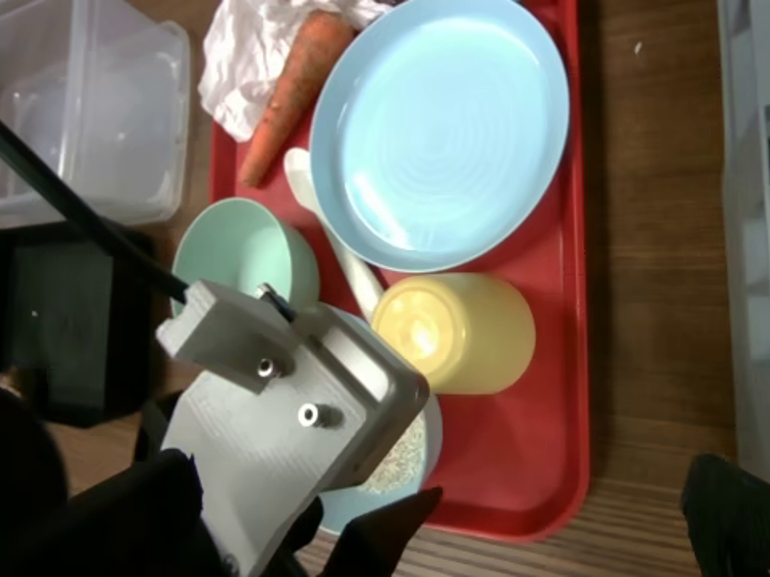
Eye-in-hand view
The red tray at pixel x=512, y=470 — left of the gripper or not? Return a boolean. false
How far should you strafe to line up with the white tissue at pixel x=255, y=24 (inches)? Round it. 6 in to the left.
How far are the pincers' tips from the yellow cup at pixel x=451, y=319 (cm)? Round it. That's about 15 cm.
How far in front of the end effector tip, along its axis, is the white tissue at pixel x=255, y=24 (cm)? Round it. Roughly 37 cm ahead of the tips.
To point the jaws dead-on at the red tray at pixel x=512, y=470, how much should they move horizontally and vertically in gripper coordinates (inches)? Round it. Go 2 in to the right and 6 in down.
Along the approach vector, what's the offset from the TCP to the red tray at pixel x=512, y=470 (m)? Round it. Something like 0.17 m.
